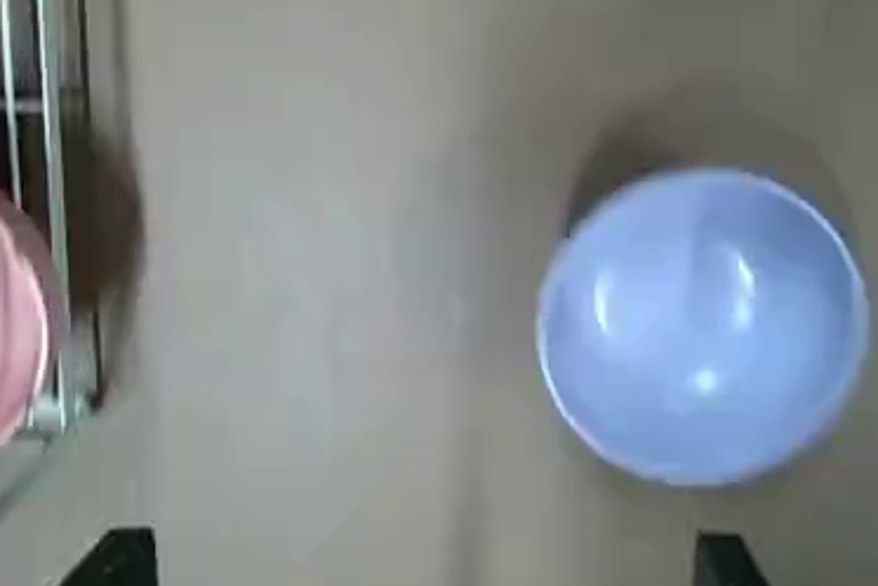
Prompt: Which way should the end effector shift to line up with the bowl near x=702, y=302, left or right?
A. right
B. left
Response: A

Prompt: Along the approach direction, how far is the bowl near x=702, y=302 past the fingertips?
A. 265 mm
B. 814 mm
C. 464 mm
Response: A

